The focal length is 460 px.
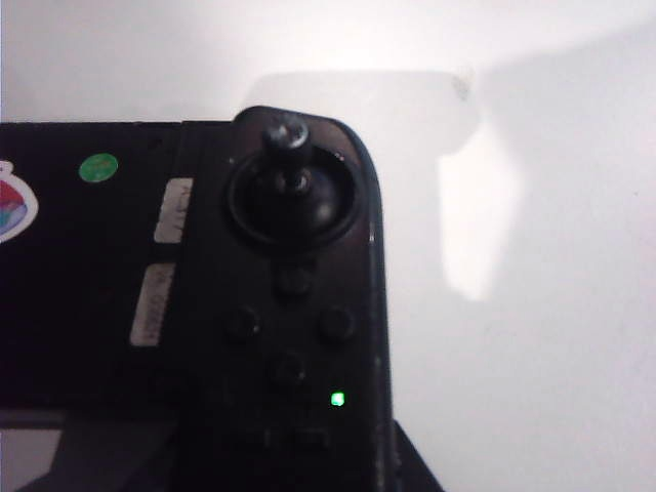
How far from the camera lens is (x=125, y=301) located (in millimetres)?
102

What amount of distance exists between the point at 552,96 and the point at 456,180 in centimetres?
5.2

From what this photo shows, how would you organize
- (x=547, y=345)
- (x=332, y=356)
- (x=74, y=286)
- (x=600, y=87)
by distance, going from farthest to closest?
(x=600, y=87)
(x=547, y=345)
(x=74, y=286)
(x=332, y=356)

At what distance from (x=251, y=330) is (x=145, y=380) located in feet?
0.086

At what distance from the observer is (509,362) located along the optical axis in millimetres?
124

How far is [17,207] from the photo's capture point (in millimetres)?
116

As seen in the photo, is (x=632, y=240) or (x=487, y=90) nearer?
(x=632, y=240)

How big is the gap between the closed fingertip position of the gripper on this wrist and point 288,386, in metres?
0.020

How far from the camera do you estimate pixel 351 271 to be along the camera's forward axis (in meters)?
0.092

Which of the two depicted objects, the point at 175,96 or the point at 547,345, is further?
the point at 175,96

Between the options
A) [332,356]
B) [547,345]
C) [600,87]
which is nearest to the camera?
[332,356]

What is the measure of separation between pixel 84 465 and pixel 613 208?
0.537ft

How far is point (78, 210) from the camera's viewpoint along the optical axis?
0.115 metres

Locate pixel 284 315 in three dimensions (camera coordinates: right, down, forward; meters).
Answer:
(-0.009, 0.013, 0.088)

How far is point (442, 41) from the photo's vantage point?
0.181m

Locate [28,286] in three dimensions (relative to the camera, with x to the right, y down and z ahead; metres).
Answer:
(-0.068, 0.009, 0.105)

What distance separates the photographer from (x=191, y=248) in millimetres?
98

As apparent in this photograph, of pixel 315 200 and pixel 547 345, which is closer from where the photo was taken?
pixel 315 200

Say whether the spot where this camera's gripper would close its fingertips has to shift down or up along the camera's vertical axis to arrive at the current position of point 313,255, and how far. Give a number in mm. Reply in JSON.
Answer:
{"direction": "up", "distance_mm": 35}

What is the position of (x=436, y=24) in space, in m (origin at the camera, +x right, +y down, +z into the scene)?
(0.040, -0.087, 0.185)

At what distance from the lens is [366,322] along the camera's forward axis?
0.087 meters

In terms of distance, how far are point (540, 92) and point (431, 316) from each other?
0.095 metres

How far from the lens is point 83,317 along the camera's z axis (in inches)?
3.97

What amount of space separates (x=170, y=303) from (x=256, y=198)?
28 mm

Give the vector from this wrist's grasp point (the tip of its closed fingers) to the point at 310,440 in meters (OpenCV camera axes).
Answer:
(0.005, -0.005, -0.019)

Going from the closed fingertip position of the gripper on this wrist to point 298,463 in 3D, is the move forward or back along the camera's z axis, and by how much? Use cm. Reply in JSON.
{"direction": "back", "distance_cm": 2.1}

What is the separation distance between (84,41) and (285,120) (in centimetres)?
14.5
